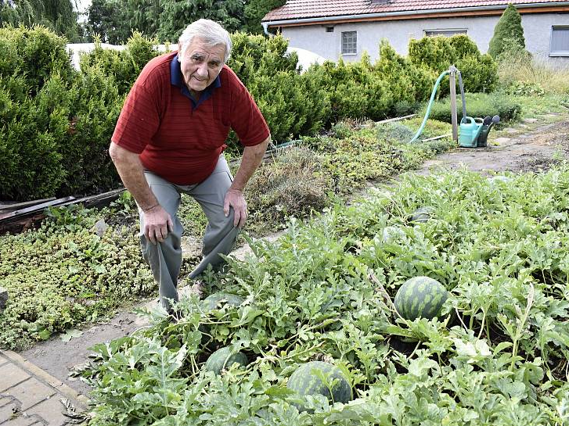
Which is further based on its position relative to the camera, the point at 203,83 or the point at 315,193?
the point at 315,193

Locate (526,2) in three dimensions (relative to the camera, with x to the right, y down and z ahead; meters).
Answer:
(8.75, -7.62, 19.57)

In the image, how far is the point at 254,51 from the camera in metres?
8.62

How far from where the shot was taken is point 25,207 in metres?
5.28

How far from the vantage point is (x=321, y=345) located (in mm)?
2721

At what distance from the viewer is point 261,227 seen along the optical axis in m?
5.32

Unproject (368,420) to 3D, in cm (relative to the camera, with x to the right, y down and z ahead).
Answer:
(32, 79, 204)

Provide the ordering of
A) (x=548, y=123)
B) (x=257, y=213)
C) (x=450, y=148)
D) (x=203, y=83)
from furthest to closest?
1. (x=548, y=123)
2. (x=450, y=148)
3. (x=257, y=213)
4. (x=203, y=83)

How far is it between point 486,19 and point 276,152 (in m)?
16.9

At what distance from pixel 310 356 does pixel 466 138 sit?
7.19 meters

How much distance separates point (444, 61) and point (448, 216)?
38.3 ft

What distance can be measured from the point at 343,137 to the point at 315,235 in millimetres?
5320

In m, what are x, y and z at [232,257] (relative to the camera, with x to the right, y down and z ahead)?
(-0.35, 0.30, 3.60)

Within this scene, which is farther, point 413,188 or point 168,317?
point 413,188

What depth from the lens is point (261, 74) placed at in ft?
27.3

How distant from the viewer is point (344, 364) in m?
2.38

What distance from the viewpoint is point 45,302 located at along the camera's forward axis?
3.84 m

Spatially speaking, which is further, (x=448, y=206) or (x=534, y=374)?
(x=448, y=206)

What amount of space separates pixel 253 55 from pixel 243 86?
17.2 feet

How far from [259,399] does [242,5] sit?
2595 cm

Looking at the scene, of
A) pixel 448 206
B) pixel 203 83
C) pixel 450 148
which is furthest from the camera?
pixel 450 148

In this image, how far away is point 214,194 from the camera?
3.73 m

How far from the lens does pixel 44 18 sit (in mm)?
16914
